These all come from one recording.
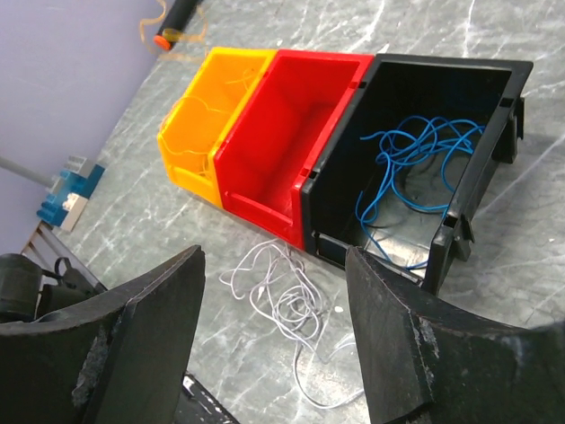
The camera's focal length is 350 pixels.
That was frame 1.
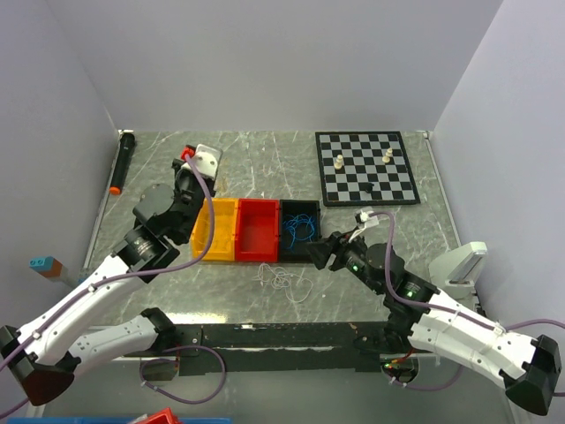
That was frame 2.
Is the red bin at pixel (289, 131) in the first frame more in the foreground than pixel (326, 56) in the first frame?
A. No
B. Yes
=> A
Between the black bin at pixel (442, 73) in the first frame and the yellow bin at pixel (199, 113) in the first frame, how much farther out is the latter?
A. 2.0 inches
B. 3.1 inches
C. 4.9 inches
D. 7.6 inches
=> D
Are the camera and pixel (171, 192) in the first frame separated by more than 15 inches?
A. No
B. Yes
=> B
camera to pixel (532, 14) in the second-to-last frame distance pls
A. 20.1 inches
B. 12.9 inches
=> B
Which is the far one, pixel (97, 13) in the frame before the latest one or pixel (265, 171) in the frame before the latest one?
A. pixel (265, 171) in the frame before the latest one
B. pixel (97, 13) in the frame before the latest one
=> B
